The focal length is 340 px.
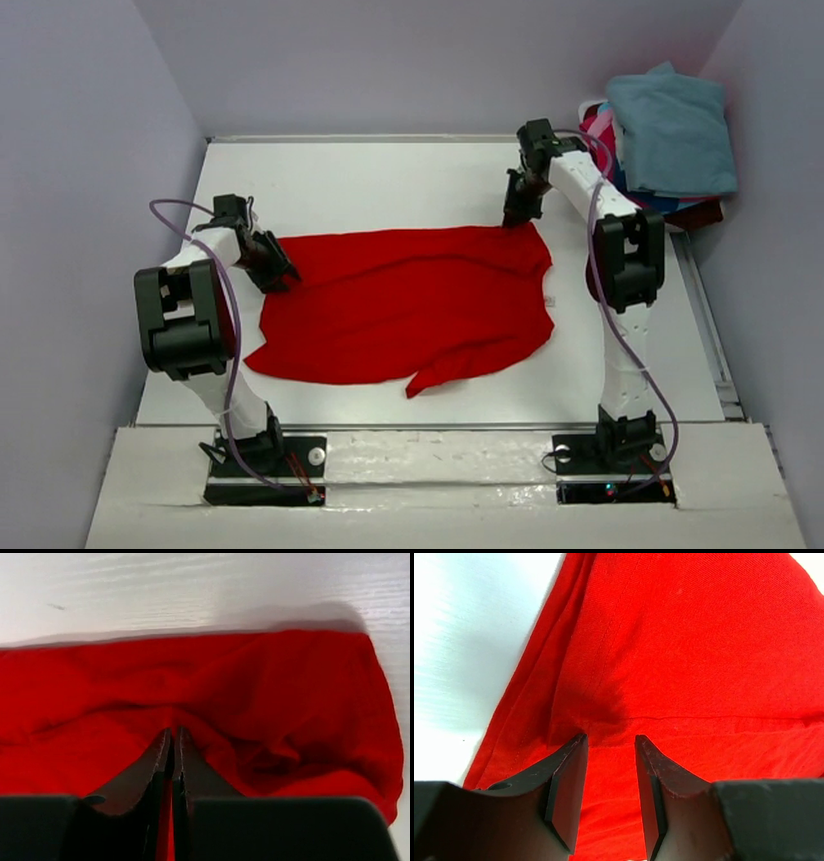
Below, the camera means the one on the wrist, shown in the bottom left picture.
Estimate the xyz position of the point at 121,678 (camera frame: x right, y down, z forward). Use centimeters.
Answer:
(-4.4, -1.5, 17.4)

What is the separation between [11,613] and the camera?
18.3 centimetres

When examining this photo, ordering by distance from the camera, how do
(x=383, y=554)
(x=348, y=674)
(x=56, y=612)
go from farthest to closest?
(x=56, y=612)
(x=348, y=674)
(x=383, y=554)

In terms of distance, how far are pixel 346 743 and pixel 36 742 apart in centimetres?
19.1

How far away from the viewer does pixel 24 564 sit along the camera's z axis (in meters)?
0.161

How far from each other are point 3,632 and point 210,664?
0.133m

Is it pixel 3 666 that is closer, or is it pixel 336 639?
pixel 336 639

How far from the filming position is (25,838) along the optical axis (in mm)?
30

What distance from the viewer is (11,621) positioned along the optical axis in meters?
0.187

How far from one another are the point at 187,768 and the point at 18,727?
0.174m

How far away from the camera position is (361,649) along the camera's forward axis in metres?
0.141

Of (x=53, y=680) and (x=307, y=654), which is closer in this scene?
(x=307, y=654)

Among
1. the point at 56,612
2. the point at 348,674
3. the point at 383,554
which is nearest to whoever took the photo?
the point at 383,554

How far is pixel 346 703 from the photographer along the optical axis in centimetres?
15.4

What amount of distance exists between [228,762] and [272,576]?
9.2 cm

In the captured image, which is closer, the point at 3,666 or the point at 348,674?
the point at 348,674

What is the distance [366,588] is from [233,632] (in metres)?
0.057

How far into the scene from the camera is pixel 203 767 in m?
0.098

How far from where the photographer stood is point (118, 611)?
16.5 centimetres

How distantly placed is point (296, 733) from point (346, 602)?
64 mm

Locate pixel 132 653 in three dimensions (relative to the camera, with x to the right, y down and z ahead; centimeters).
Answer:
(-3.7, -2.7, 17.0)

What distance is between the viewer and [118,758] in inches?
8.12

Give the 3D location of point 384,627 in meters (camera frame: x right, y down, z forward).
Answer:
(0.074, -0.033, 0.140)
